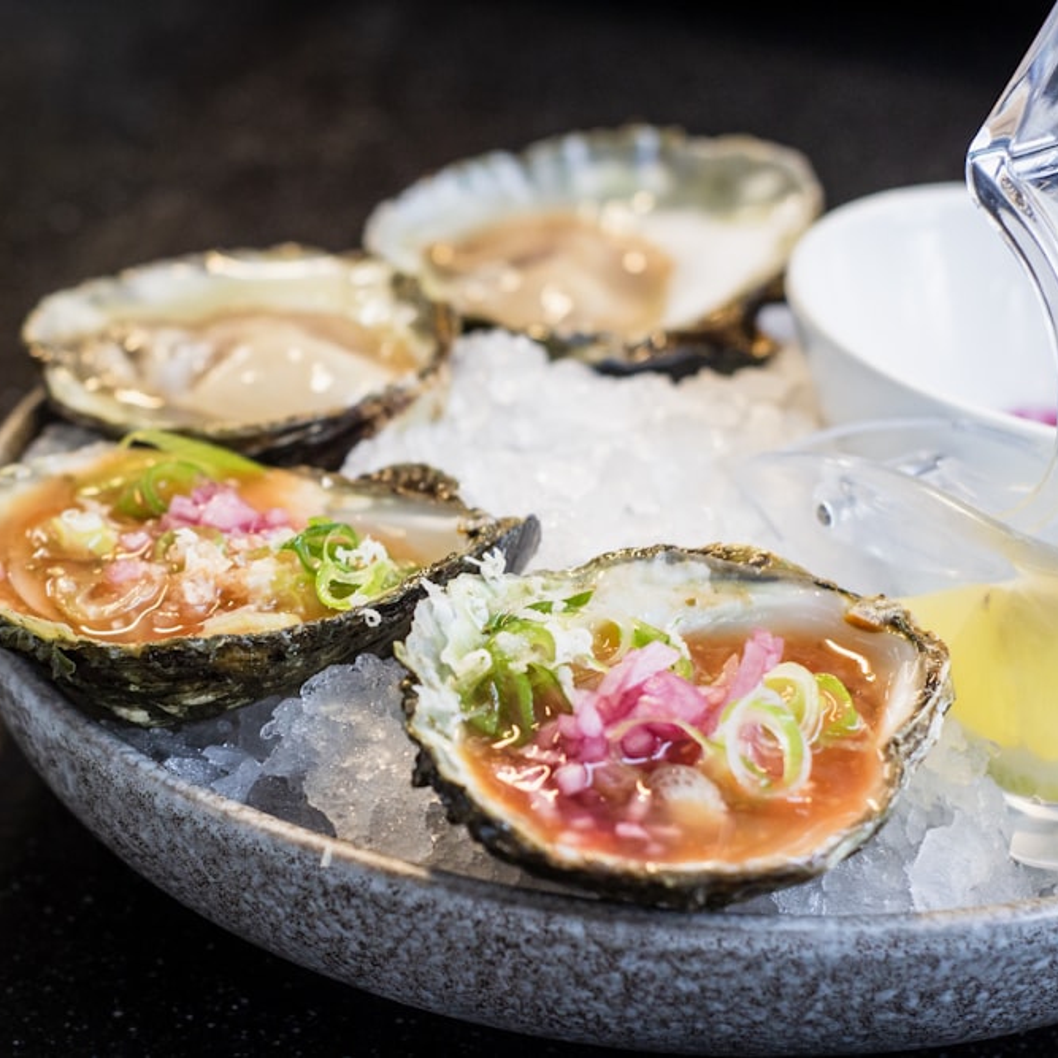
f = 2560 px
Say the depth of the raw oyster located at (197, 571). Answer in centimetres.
40.3 cm.
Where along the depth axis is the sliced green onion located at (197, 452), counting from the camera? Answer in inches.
17.1 in.
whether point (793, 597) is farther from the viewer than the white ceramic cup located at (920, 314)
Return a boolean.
False
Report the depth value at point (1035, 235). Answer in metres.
0.393 m.
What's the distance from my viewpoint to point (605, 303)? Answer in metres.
0.537 m.
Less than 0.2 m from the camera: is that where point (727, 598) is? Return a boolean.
False
